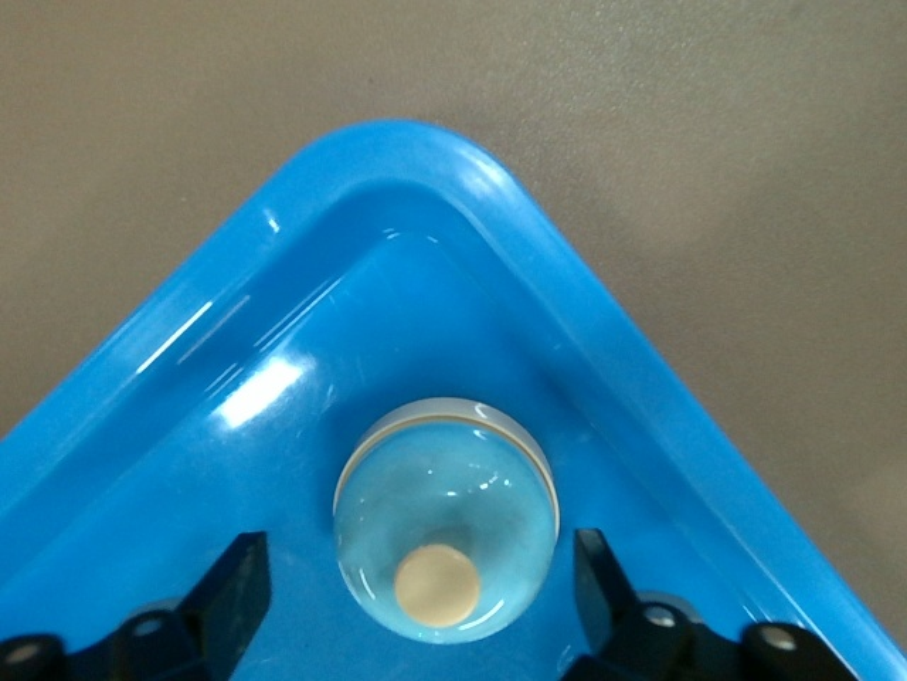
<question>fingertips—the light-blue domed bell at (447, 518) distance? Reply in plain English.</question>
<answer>The light-blue domed bell at (447, 518) is 4.1 cm away.</answer>
